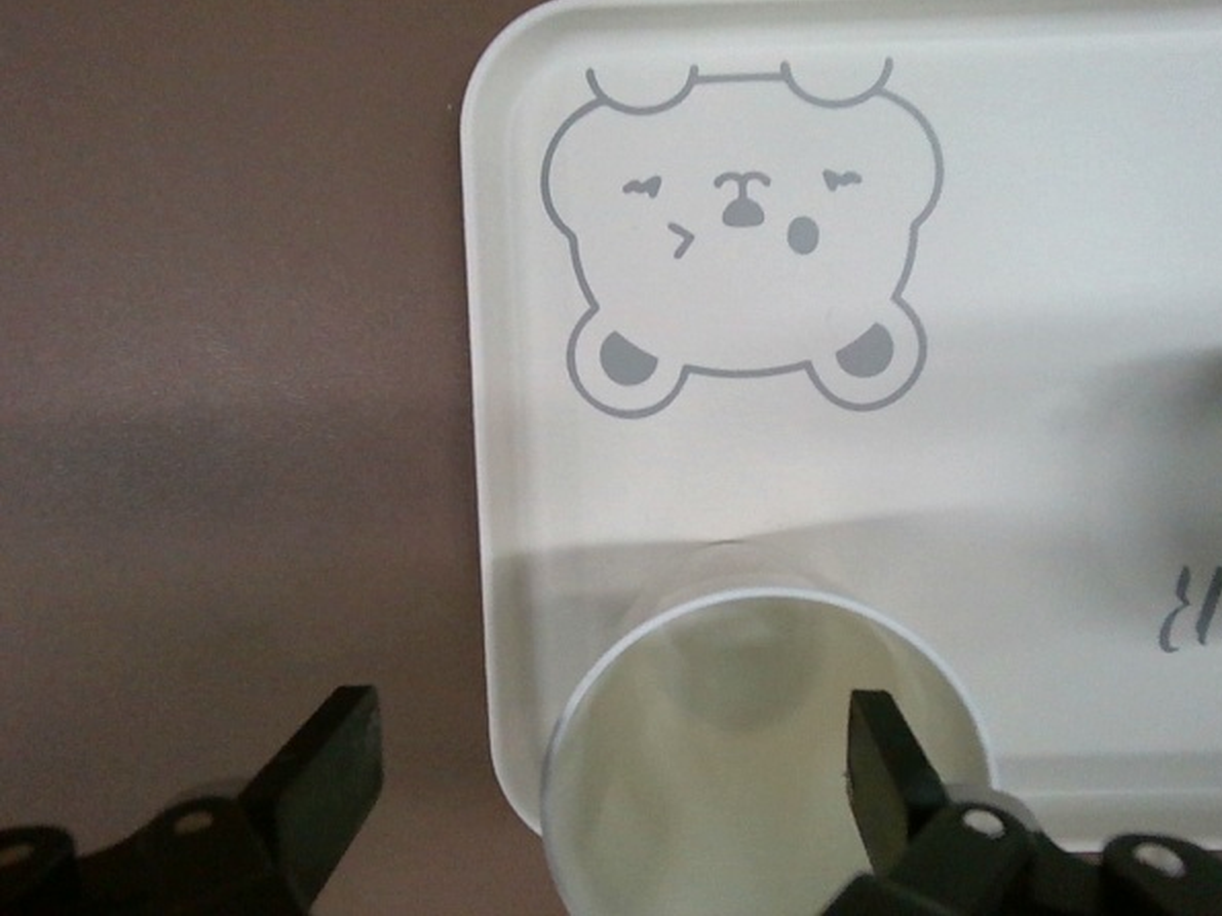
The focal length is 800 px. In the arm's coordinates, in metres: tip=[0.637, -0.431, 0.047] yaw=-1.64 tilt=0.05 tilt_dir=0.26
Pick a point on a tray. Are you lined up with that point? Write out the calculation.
Tray: at (1068, 177)
Where the gripper would land: (623, 683)
Offset right in the image ≈ 0.117 m
Offset up in the image ≈ 0.123 m
Image right, in the arm's axes = (cos(yaw), sin(yaw)) = (cos(-1.64), sin(-1.64)) = (-0.069, -0.998)
Image up, in the arm's axes = (-sin(yaw), cos(yaw)) = (0.998, -0.069)
Move = offset right × image right + offset up × image up = 0.117 × (-0.069, -0.998) + 0.123 × (0.998, -0.069) = (0.115, -0.125) m
New position = tip + move = (0.637, -0.431) + (0.115, -0.125) = (0.752, -0.556) m
Length of the move = √(0.115² + (-0.125)²) = 0.170 m
Lined up (within 0.02 m)? 0.170 ≥ 0.02, so no
